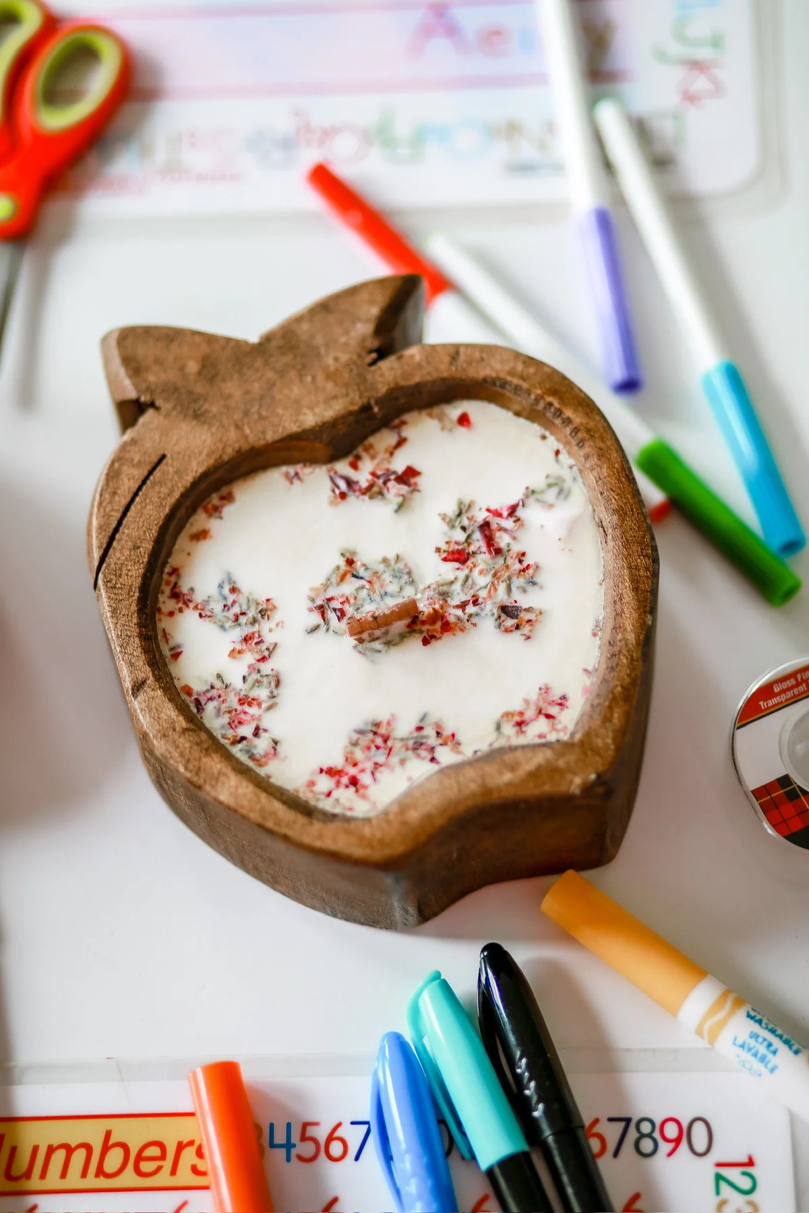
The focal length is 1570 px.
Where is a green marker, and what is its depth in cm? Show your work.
Location: (623, 427)
Edge pixels: (431, 238), (791, 594)
Size in the image = √((791 - 431)² + (594 - 238)²) = 506 px
Actual size ≈ 14.0 cm
Distance = focal length · actual size / size in the image = 1570 · 14.0 / 506 = 43.4 cm
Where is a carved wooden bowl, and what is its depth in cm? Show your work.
Location: (321, 422)
Edge pixels: (210, 335), (506, 879)
Size in the image = √((506 - 210)² + (879 - 335)²) = 619 px
Actual size ≈ 15.0 cm
Distance = focal length · actual size / size in the image = 1570 · 15.0 / 619 = 38.0 cm
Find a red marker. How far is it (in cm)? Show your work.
Location: (437, 285)
Edge pixels: (311, 169), (665, 513)
Size in the image = √((665 - 311)² + (513 - 169)²) = 494 px
Actual size ≈ 14.6 cm
Distance = focal length · actual size / size in the image = 1570 · 14.6 / 494 = 46.4 cm
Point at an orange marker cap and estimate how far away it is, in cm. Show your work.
Location: (622, 940)
Edge pixels: (551, 885), (689, 992)
Size in the image = √((689 - 551)² + (992 - 885)²) = 175 px
Actual size ≈ 4.2 cm
Distance = focal length · actual size / size in the image = 1570 · 4.2 / 175 = 37.7 cm
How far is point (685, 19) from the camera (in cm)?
49.8
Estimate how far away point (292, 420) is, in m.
0.400
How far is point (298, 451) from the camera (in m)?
0.402
